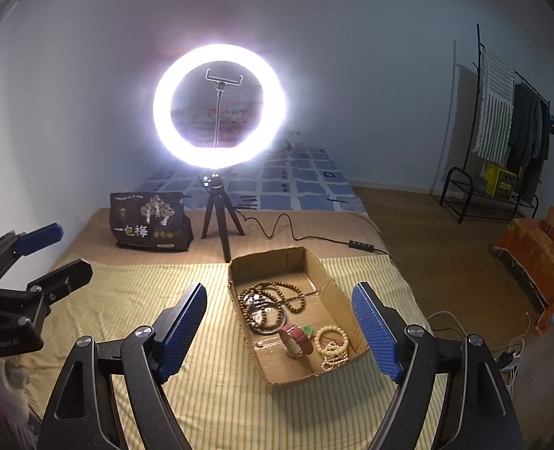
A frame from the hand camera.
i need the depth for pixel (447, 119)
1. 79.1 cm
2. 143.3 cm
2
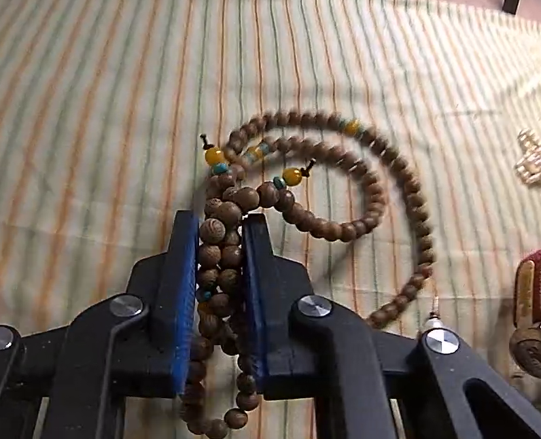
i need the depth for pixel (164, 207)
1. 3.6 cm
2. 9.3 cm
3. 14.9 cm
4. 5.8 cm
3
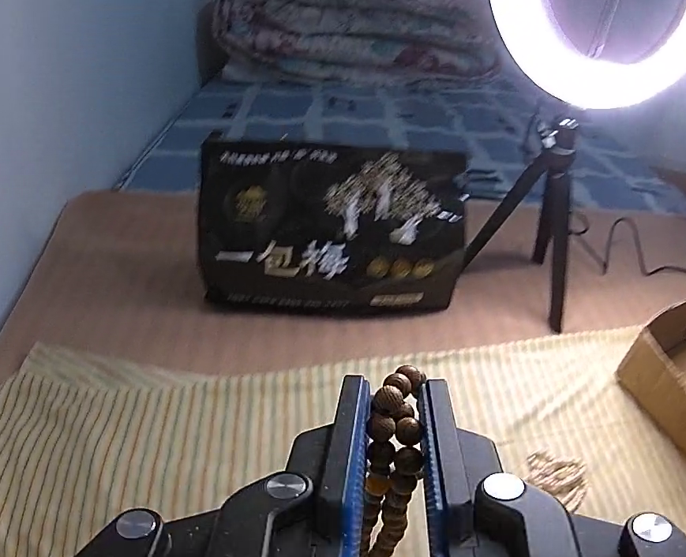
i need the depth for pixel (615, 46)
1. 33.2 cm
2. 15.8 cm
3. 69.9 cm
1
